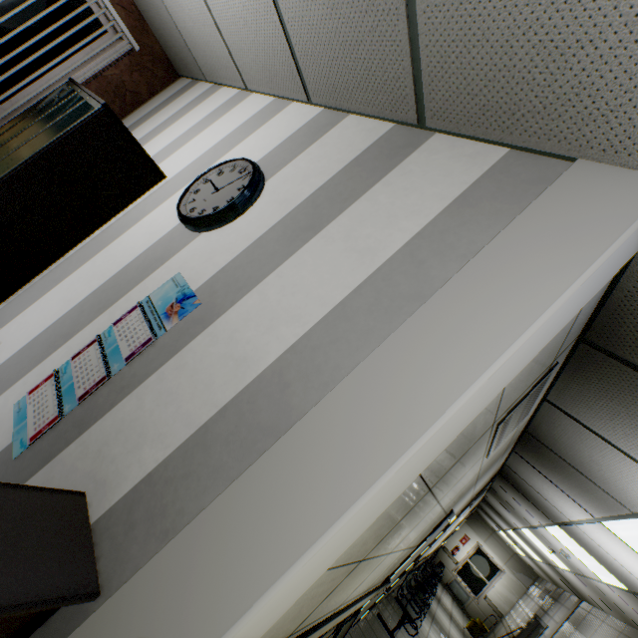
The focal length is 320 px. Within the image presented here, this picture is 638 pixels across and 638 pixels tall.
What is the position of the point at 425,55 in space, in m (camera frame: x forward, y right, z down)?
(1.34, 0.44, -1.11)

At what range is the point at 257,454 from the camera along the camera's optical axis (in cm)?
102

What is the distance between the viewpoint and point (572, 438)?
2.65 metres

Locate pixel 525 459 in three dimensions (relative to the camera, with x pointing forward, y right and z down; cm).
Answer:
(396, 257, 174)

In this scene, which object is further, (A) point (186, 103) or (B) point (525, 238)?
(A) point (186, 103)

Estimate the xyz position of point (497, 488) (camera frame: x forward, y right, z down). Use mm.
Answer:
(6734, 3778, 3588)

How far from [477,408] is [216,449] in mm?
867

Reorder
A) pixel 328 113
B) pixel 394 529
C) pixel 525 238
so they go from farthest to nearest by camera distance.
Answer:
pixel 328 113 → pixel 394 529 → pixel 525 238

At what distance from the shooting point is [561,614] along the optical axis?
8781 millimetres

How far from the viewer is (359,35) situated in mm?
1522

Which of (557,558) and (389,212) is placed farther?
(557,558)

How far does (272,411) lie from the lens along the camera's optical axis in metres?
1.08

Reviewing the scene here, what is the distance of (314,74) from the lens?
1.98 m

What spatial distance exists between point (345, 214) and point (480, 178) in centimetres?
58

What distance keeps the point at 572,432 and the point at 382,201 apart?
255cm

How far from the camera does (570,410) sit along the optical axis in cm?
238

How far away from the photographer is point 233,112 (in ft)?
9.00

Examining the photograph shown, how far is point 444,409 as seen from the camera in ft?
2.84

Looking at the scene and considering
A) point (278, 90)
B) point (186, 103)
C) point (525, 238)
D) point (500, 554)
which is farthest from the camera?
point (500, 554)

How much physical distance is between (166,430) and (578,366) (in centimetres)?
230

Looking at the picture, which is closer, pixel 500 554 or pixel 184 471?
pixel 184 471

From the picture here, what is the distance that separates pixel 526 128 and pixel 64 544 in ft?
6.85

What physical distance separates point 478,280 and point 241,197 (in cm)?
132
